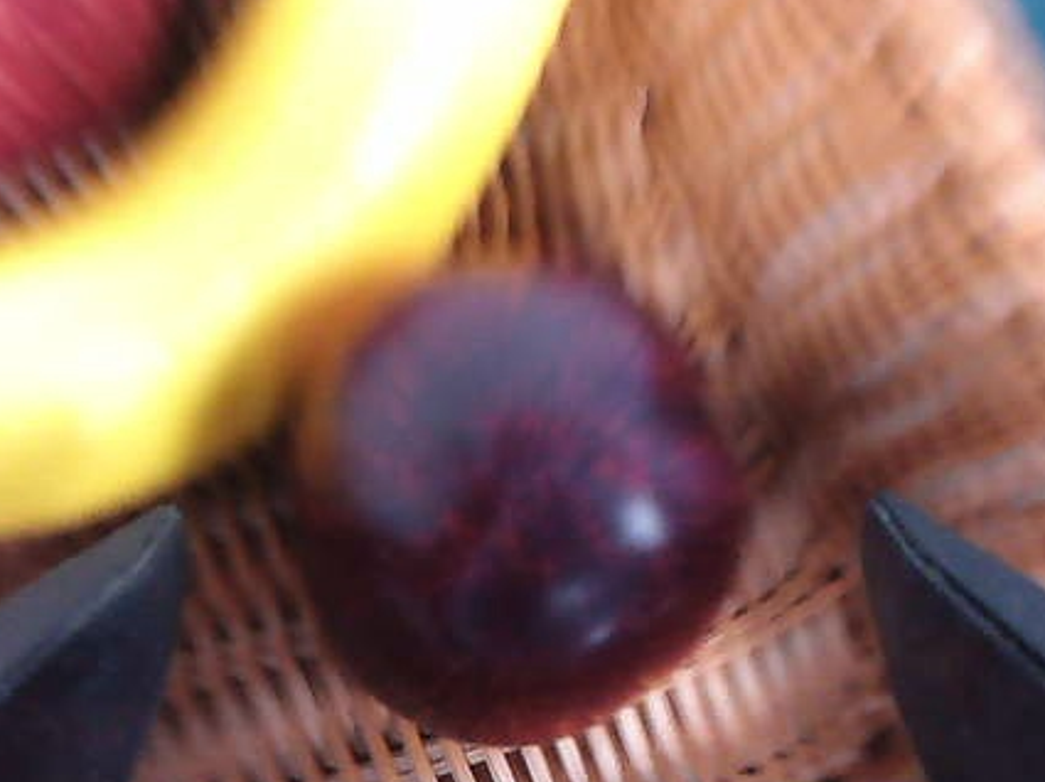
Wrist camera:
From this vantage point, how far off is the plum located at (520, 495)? about 4.8 inches
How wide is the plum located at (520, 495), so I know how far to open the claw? about 2.0 inches
